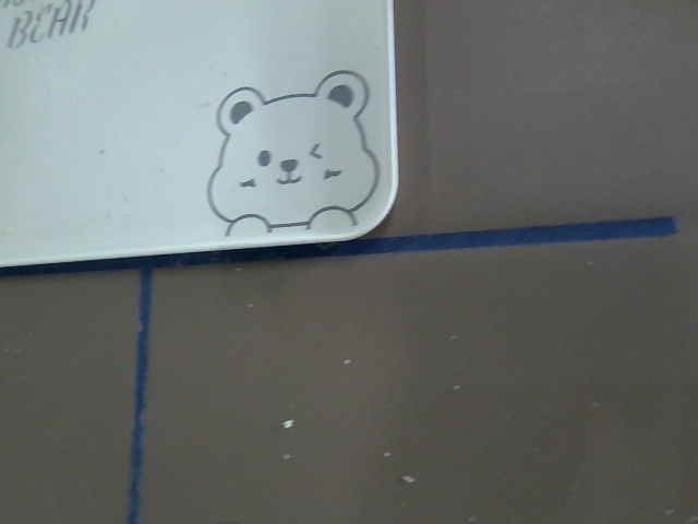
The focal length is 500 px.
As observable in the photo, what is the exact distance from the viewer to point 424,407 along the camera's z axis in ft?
0.904

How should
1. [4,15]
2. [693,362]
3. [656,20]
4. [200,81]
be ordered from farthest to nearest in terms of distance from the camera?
[4,15]
[200,81]
[656,20]
[693,362]

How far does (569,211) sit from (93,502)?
363 mm

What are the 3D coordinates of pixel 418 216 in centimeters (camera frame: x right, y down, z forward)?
(4.0, -2.5, 29.2)

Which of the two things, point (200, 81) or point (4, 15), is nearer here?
point (200, 81)

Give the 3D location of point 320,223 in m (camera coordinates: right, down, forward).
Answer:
(-0.018, -0.022, 0.306)

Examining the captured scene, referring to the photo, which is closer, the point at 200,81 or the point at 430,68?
the point at 430,68

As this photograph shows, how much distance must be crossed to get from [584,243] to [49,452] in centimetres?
39.1

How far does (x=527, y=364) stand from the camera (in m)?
0.260

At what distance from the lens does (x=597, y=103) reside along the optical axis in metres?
0.266

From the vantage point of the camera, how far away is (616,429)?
0.791 ft

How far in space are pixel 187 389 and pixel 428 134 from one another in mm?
225

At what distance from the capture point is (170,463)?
1.087 feet

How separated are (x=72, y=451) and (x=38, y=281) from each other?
0.136 meters

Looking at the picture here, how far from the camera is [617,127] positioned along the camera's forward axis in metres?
0.261

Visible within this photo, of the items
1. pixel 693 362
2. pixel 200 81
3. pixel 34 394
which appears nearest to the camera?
pixel 693 362

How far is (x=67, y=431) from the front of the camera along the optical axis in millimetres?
368

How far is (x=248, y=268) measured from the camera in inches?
13.03

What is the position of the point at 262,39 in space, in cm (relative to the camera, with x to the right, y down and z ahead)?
(-5.8, -14.7, 33.6)

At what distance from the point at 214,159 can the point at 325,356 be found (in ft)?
0.493

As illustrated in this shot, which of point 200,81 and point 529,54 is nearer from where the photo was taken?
point 529,54

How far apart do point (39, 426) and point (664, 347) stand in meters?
0.417

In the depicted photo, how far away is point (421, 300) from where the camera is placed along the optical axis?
28.6 centimetres
